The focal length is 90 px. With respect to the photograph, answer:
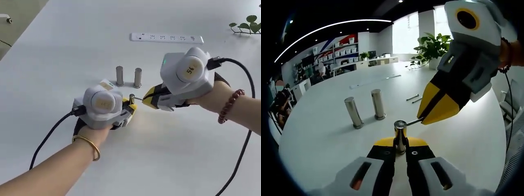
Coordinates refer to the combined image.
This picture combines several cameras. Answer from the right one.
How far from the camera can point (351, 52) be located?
12.352 feet

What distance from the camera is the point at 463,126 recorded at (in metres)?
0.150

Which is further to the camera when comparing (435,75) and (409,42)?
(409,42)

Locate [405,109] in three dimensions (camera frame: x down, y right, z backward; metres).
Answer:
(0.027, 0.016, -0.217)

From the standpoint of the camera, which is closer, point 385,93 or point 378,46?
point 385,93

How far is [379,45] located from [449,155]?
5829 mm

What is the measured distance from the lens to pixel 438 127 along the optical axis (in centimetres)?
16.0

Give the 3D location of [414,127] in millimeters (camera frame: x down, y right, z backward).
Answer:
(56, 31, -166)

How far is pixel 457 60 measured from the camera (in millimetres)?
82

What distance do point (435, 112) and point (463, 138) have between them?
0.379ft

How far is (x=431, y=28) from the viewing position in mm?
1874

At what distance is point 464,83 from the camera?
0.072 m

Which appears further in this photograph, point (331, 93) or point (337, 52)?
point (337, 52)

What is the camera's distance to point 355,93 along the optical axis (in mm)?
314

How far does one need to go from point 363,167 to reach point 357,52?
532.7cm

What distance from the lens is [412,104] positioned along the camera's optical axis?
0.776ft

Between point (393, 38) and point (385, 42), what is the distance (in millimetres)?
775
